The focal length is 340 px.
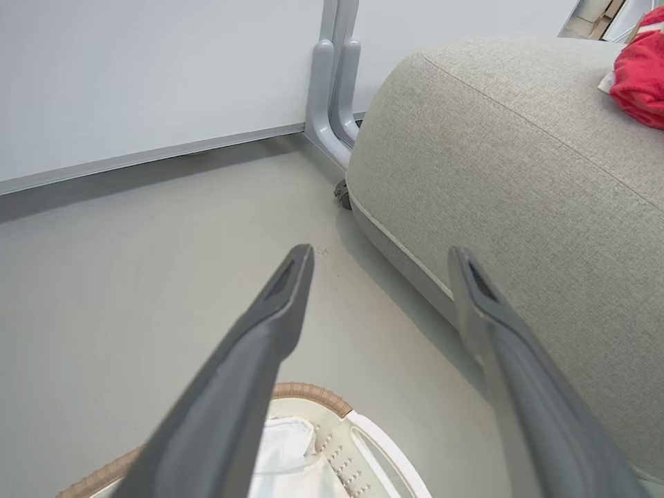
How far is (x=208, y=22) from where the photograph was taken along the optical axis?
18.02 inches

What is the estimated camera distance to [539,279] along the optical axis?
12.28 inches

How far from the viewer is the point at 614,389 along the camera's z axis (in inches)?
11.49

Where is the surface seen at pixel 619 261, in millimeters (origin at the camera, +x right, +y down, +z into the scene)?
(245, 11, 259)

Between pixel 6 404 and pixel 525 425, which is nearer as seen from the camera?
pixel 525 425

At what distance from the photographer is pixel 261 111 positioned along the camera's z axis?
60.7 centimetres

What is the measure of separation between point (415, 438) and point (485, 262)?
9.20 inches

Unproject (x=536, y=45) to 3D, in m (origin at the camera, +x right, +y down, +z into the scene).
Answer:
(0.260, -0.260, 0.390)

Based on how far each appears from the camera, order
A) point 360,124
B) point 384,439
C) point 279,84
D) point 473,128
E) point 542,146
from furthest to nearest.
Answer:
point 360,124, point 279,84, point 473,128, point 542,146, point 384,439

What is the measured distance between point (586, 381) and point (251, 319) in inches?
14.78

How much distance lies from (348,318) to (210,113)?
0.390 meters

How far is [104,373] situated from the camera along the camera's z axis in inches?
15.95

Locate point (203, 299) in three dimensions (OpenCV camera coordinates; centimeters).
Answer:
(-17.2, 6.8, 48.3)

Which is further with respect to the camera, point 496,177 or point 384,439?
point 496,177

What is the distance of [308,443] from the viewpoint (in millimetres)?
301

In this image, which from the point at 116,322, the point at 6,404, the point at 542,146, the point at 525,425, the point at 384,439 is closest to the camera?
the point at 525,425

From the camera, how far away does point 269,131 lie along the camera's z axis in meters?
0.648

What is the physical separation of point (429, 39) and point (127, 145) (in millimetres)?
644

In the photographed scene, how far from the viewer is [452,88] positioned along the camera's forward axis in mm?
345

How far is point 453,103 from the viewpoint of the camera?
342 millimetres

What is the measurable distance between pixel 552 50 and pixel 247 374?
0.518m

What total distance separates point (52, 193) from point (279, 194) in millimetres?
347

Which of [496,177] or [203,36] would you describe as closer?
[496,177]
